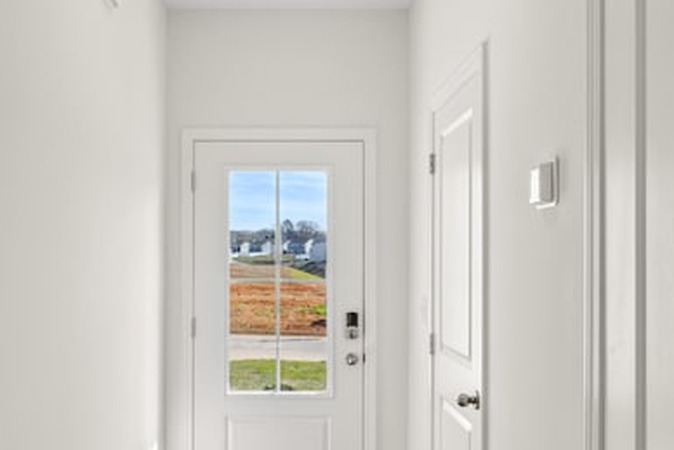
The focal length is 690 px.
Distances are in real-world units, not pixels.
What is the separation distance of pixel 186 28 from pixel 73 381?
2.21 m

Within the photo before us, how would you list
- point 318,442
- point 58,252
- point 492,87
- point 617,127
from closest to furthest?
point 617,127, point 58,252, point 492,87, point 318,442

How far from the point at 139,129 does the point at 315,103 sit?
1.04m

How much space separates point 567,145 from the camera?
64.5 inches

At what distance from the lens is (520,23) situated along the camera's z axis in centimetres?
198

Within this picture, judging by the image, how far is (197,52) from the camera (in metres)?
3.62

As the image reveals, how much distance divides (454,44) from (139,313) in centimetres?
167

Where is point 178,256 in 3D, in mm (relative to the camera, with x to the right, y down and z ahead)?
(-824, 162, 3528)

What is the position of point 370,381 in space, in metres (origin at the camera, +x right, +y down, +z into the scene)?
(0.17, 0.81, 3.56)

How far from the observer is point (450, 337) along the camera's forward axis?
2733mm

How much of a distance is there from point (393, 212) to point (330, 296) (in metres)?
0.54

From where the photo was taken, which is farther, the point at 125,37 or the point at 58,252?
the point at 125,37

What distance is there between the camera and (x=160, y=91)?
3.42 metres

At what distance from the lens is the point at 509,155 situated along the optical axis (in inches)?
81.5

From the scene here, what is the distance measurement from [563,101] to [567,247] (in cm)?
34

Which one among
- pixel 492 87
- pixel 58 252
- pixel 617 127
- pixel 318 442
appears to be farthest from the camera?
pixel 318 442

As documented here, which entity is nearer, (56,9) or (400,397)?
(56,9)

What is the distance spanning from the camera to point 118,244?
8.30ft

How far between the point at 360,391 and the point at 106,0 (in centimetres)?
222

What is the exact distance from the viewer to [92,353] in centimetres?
218

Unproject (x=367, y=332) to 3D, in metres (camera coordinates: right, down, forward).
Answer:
(0.15, 0.56, 3.58)

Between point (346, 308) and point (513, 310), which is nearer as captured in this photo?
point (513, 310)

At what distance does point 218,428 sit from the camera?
138 inches
